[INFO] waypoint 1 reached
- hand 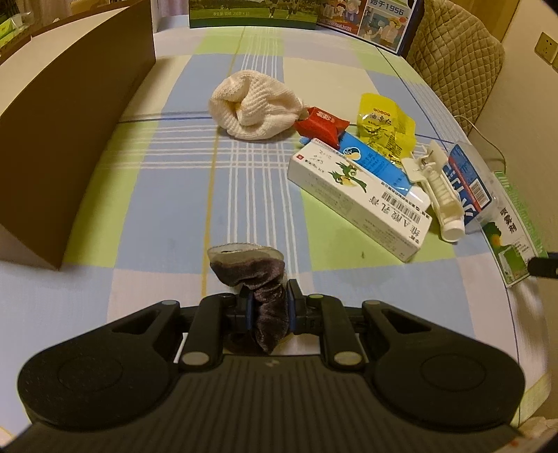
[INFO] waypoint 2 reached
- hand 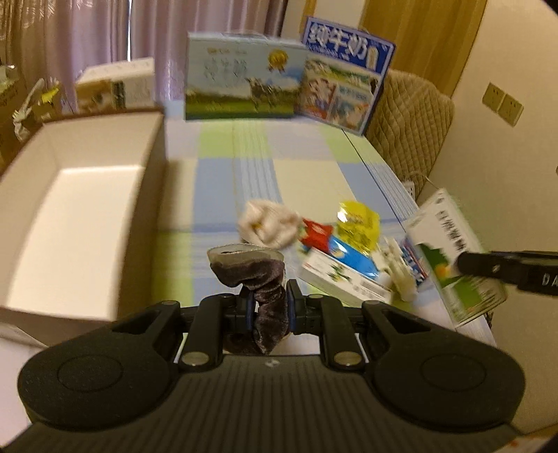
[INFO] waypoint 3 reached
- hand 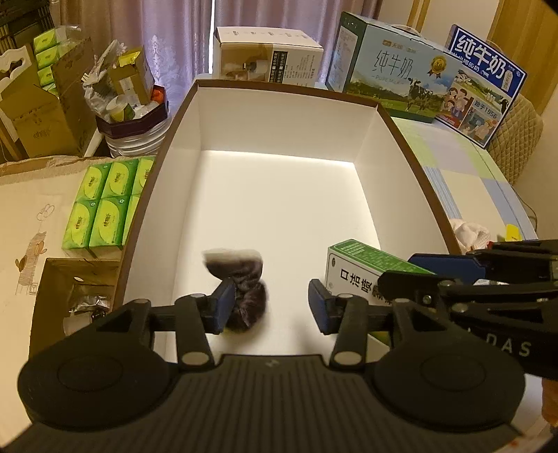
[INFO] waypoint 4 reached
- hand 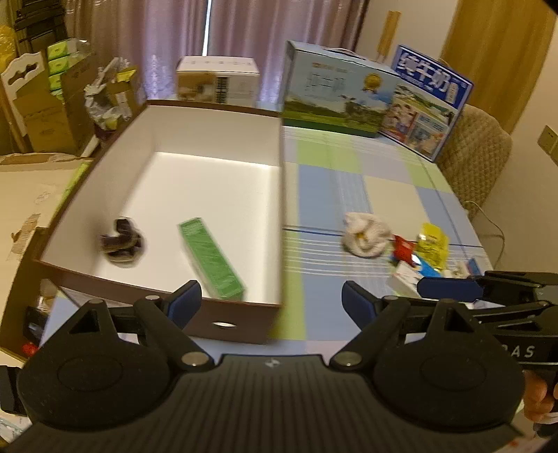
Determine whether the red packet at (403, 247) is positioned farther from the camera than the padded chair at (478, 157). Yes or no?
No
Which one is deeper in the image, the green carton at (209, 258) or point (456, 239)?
Point (456, 239) is further.
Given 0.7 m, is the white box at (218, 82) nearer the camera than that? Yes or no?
Yes
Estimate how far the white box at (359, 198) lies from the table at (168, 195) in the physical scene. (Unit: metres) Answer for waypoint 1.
Roughly 0.153 m in a straight line.
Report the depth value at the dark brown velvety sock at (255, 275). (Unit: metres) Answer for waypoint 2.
It's 0.120 m away.
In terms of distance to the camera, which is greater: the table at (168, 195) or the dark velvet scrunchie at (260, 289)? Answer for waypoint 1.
It's the table.
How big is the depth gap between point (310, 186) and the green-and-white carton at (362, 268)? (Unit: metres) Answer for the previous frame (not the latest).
Close to 0.182 m.
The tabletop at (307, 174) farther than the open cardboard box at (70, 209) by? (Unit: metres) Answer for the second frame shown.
Something like 0.169 m.
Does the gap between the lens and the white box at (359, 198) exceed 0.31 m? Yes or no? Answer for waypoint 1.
No
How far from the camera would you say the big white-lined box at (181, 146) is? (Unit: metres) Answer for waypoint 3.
It's roughly 0.254 m from the lens.
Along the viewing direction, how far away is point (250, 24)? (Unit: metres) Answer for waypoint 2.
Looks like 1.103 m.
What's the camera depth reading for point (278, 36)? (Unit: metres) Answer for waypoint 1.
Maybe 0.412 m.
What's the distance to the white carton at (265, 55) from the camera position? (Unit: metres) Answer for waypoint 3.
The white carton at (265, 55) sits about 0.371 m away.
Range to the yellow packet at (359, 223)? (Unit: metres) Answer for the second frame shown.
0.389 m.
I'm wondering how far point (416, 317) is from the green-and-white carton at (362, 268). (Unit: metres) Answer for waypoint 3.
Best guess: 0.090 m.
